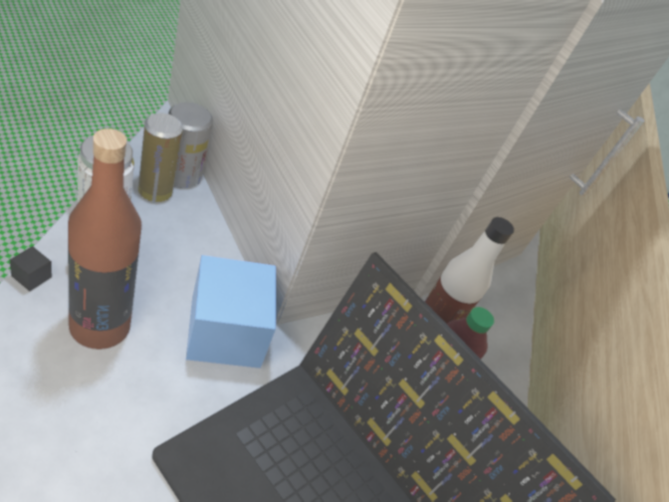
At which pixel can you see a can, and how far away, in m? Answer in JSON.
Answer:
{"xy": [192, 142], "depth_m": 0.949}

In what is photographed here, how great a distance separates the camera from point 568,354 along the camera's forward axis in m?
0.973

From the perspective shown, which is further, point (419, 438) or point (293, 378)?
point (293, 378)

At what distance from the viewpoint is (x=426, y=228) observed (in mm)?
875

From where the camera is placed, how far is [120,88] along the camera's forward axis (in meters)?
2.611

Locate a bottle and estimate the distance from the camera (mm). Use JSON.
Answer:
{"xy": [469, 274], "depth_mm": 839}

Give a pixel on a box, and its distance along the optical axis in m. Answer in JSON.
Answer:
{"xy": [232, 312], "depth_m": 0.774}

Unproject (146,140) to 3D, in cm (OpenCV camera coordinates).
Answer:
(-26.2, -15.4, 89.9)

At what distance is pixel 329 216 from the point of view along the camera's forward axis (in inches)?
29.67

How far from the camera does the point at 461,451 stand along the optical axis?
0.706 meters

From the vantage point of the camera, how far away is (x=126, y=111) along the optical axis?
2.527 m

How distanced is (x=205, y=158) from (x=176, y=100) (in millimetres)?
172

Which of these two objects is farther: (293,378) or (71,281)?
(293,378)

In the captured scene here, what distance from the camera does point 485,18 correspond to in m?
0.622

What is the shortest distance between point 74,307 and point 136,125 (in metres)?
1.891

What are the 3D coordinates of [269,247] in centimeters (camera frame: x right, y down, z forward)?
(-8.7, -0.5, 87.0)

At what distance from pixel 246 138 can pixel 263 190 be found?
0.080 metres

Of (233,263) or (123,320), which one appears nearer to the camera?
(123,320)

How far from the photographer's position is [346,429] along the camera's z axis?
804 millimetres

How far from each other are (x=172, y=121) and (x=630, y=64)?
59.6 centimetres
